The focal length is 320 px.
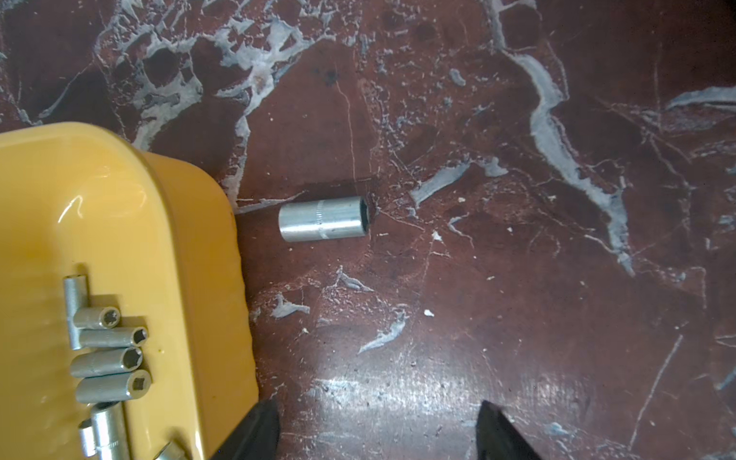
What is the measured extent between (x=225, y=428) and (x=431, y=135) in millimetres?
171

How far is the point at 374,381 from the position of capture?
0.191 meters

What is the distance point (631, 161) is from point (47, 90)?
35.7 centimetres

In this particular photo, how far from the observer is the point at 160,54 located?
0.203 m

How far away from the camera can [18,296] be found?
0.709 feet

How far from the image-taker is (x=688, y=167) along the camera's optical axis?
147 millimetres

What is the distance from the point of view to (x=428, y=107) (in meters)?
0.170

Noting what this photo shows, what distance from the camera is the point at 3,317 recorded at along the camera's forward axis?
0.208 meters

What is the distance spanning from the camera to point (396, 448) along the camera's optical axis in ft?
0.629

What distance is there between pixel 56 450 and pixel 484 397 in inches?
11.21

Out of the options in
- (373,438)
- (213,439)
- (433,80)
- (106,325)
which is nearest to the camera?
(213,439)

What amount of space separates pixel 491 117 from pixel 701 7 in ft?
0.311

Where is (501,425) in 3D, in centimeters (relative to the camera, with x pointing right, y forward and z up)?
(3.3, 7.9, -4.5)

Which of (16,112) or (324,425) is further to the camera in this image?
(16,112)

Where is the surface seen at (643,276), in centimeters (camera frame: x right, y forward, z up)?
(13.4, 15.5, -2.1)

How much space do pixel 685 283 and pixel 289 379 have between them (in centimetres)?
21.6

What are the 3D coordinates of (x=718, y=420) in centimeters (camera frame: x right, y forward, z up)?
(16.9, 15.3, -8.6)

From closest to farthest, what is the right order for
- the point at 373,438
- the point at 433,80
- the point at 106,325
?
the point at 433,80, the point at 373,438, the point at 106,325

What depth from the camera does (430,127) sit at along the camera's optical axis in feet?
0.561

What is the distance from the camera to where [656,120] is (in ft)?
0.487

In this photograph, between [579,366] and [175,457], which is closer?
[579,366]

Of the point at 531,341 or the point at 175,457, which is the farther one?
the point at 175,457

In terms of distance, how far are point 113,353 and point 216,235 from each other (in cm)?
12.4
